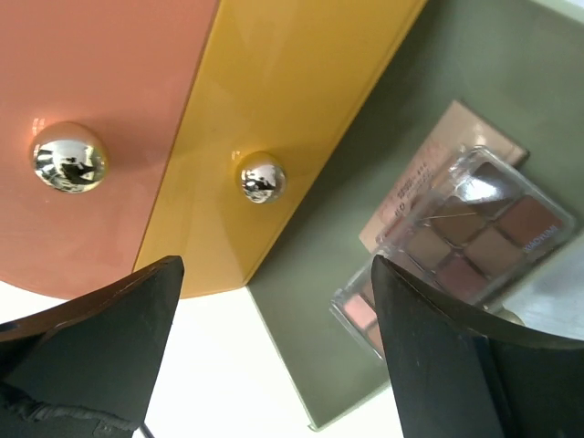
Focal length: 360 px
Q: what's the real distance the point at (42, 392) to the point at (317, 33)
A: My estimate is 12.7 cm.
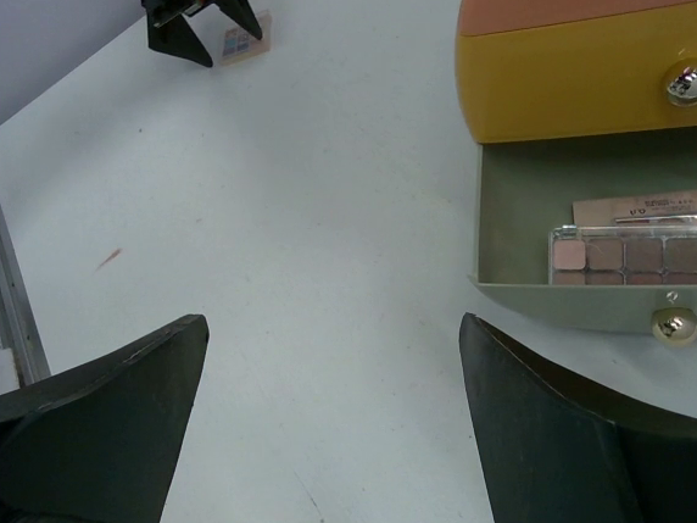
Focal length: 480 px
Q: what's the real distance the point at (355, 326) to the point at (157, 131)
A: My estimate is 39.1 cm.
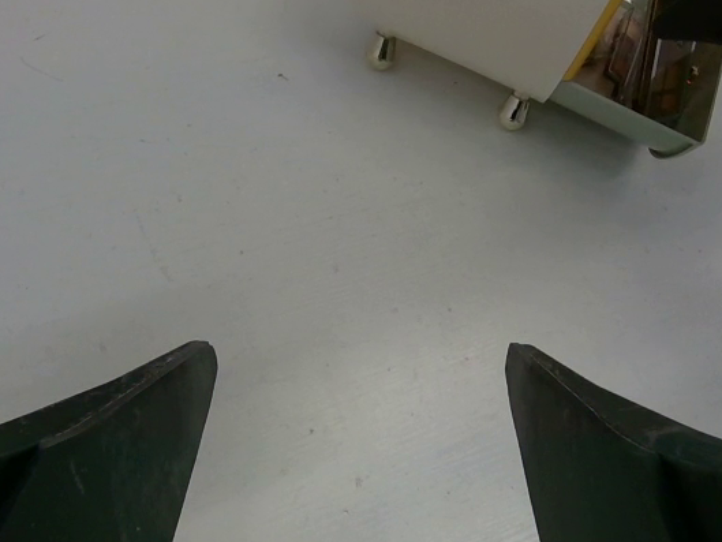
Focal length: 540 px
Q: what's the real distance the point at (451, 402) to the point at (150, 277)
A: My estimate is 22.8 cm.
